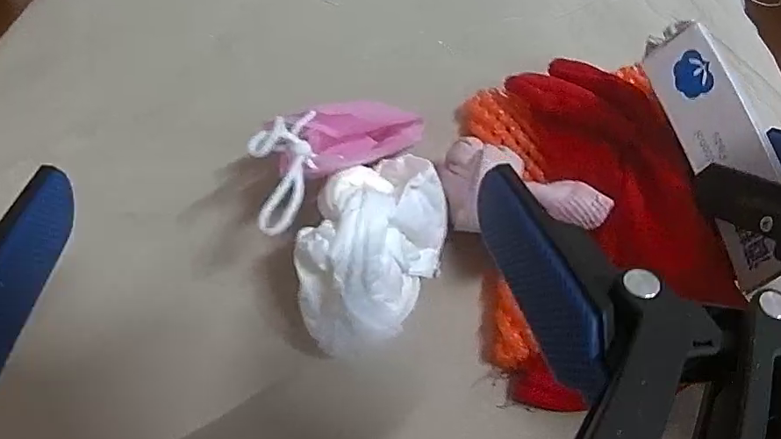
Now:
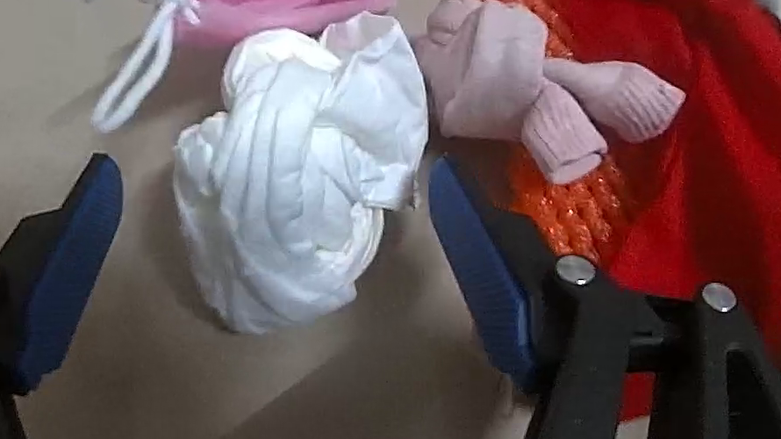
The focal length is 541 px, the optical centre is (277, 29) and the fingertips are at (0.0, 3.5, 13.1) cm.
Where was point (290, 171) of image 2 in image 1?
[375, 253]
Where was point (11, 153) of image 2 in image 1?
[156, 245]
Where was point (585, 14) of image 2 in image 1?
[553, 146]
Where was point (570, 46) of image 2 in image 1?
[542, 168]
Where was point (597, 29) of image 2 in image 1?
[560, 157]
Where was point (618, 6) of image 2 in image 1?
[575, 140]
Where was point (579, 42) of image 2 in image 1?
[547, 165]
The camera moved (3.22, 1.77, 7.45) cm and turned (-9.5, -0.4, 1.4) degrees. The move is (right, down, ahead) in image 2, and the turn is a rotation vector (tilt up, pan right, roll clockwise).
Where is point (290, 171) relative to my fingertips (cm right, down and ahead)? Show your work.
Same point in image 1: (375, 253)
Lens distortion: too large to triangulate
Depth by eye ≈ 9.7 cm
Right of the camera = (x − centre x) × depth ÷ focal length = (290 − 277) × 9.7 ÷ 541 = 0.2 cm
Down from the camera = (y − centre y) × depth ÷ focal length = (171 − 29) × 9.7 ÷ 541 = 2.5 cm
From the fingertips = (right, down, depth) − fingertips = (0.2, 2.5, 9.7) − (0.0, 3.5, 13.1) = (0.2, -1.0, -3.4) cm
Would the fingertips close on that exact spot? maybe
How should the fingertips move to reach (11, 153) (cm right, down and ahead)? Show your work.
Same point in image 1: (156, 245)
Lens distortion: too large to triangulate
Depth by eye ≈ 15.4 cm
Right of the camera ≈ -8.5 cm
Down from the camera ≈ 3.9 cm
From the fingertips = (right, down, depth) − fingertips = (-8.5, 3.9, 15.4) − (0.0, 3.5, 13.1) = (-8.5, 0.4, 2.3) cm
Would the fingertips close on that exact spot? no
